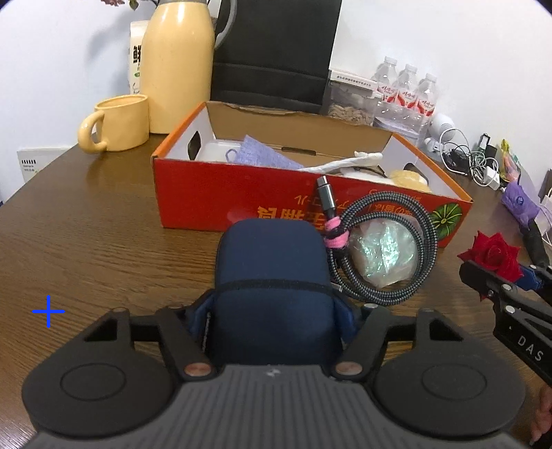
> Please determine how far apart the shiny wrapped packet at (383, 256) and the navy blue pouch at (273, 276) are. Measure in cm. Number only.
10
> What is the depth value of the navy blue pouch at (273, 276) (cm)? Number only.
14
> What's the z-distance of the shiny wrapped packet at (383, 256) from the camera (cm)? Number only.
18
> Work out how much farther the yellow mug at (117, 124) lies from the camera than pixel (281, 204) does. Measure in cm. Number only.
11
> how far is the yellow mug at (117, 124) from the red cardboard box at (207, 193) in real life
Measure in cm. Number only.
26
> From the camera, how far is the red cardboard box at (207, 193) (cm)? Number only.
20
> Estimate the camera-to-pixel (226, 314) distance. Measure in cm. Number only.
12
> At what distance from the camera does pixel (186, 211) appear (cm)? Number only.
21
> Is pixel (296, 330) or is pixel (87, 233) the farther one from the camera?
pixel (87, 233)
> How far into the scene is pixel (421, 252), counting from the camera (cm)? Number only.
19
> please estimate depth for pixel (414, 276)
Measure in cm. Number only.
19
